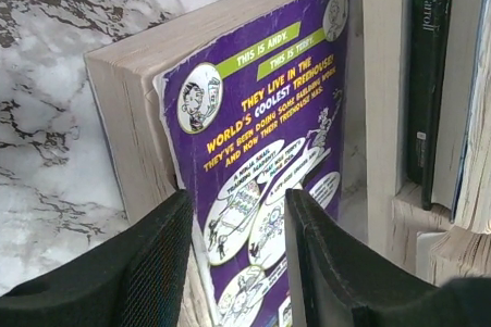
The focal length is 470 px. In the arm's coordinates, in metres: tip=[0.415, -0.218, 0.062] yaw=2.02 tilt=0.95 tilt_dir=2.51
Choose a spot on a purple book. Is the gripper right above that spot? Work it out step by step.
Purple book: pixel (250, 95)
Going straight down, the gripper lands at: (192, 177)
Offset right in the picture ≈ 0.033 m
Offset up in the picture ≈ 0.018 m
Picture right, in the arm's axes = (cos(yaw), sin(yaw)) = (cos(2.02), sin(2.02)) = (-0.434, 0.901)
Picture up, in the arm's axes = (-sin(yaw), cos(yaw)) = (-0.901, -0.434)
Move = offset right · picture right + offset up · picture up = 0.033 · (-0.434, 0.901) + 0.018 · (-0.901, -0.434) = (-0.031, 0.022) m
Target = tip + move = (0.415, -0.218) + (-0.031, 0.022) = (0.384, -0.196) m
Length of the move = √((-0.031)² + 0.022²) = 0.038 m
Lined up (within 0.02 m)? 0.038 ≥ 0.02, so no
